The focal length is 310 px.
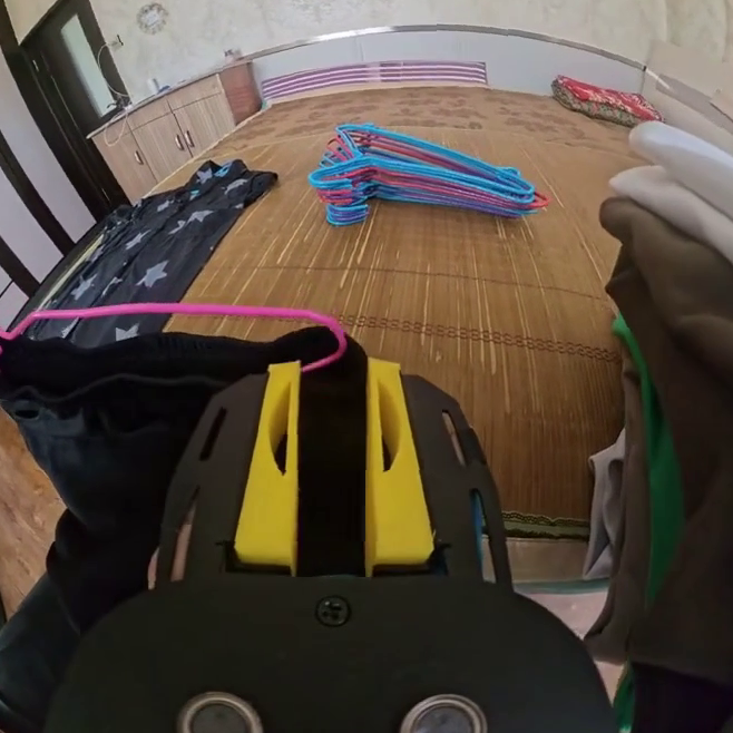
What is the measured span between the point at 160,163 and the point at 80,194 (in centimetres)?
144.2

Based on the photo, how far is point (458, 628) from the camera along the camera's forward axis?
4.2 centimetres

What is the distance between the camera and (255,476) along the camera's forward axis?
7.1 centimetres

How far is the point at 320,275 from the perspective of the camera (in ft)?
1.271

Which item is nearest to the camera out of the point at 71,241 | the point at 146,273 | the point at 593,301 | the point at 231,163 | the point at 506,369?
the point at 506,369

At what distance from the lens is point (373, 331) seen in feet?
1.064

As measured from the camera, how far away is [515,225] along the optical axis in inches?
16.70

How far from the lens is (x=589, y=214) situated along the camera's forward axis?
43.8 cm

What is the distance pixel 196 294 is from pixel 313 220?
0.736 ft

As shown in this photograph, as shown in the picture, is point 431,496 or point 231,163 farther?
point 231,163

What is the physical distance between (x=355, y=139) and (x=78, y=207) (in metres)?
3.069

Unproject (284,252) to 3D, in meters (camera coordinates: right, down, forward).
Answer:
(-0.118, -0.169, 0.429)

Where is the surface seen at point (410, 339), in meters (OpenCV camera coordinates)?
(0.045, -0.028, 0.314)

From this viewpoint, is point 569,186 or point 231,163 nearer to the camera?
point 569,186

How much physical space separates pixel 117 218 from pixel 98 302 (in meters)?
0.454

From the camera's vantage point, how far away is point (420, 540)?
0.203 feet

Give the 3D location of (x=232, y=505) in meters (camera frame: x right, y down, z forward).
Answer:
(-0.030, 0.032, 0.063)

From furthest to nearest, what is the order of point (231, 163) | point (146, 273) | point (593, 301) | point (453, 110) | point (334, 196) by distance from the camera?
point (453, 110) > point (231, 163) > point (146, 273) > point (334, 196) > point (593, 301)

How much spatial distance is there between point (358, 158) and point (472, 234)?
0.211 metres

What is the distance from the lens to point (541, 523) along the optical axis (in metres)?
0.206

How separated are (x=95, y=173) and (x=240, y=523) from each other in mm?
3549

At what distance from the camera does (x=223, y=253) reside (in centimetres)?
45.4

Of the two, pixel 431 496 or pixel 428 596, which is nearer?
pixel 428 596
